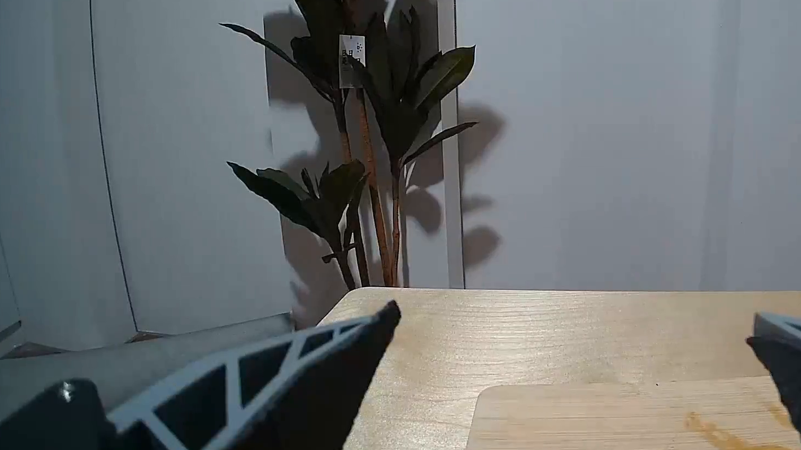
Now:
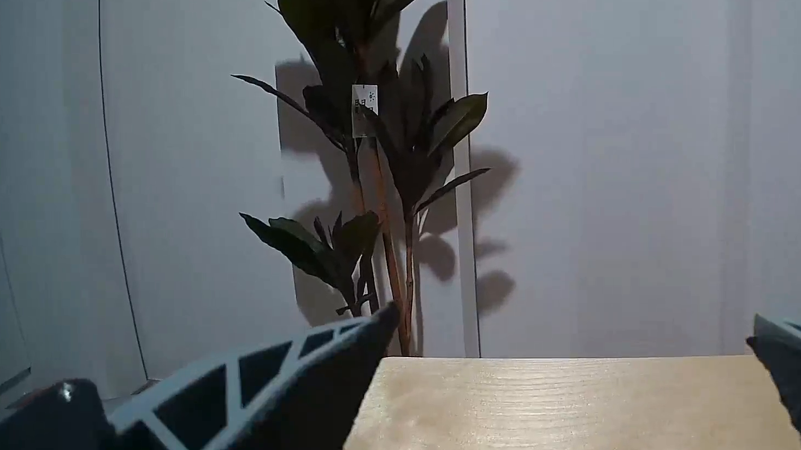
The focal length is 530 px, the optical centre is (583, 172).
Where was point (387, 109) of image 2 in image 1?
[374, 60]
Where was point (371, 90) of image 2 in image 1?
[359, 41]
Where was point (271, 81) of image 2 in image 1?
[259, 31]
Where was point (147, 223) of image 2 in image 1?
[135, 175]
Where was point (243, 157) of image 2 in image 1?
[231, 108]
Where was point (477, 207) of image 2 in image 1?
[464, 161]
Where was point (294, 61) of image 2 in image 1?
[282, 11]
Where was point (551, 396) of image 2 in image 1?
[520, 322]
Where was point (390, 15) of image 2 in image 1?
out of view
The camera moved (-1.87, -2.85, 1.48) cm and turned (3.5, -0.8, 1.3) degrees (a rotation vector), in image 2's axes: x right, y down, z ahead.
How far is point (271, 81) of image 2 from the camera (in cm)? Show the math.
Same point in image 1: (259, 31)
Lens distortion: too large to triangulate
Depth by eye ≈ 156.8 cm
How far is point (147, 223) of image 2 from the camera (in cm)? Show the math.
Same point in image 1: (135, 175)
Lens distortion: too large to triangulate
Depth by eye ≈ 164.7 cm
